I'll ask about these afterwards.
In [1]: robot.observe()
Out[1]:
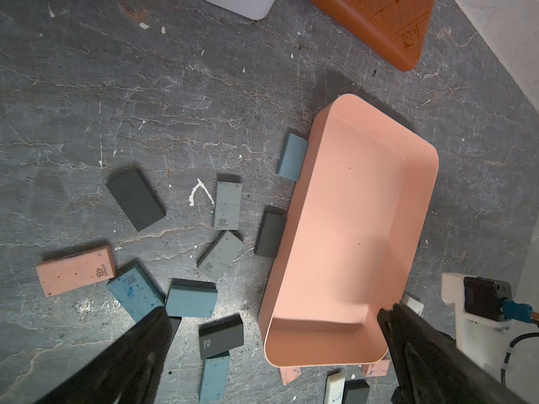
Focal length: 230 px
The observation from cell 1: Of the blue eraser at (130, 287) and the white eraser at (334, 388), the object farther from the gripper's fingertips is the white eraser.
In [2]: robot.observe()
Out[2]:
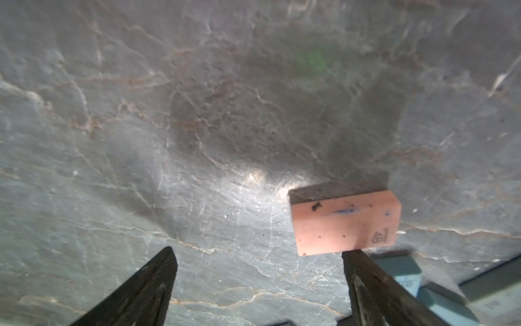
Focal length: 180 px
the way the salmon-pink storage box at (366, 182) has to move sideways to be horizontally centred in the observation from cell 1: left.
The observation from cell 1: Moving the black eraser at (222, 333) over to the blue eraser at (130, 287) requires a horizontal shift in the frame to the left.
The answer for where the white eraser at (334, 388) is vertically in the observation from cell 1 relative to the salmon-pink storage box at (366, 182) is down.
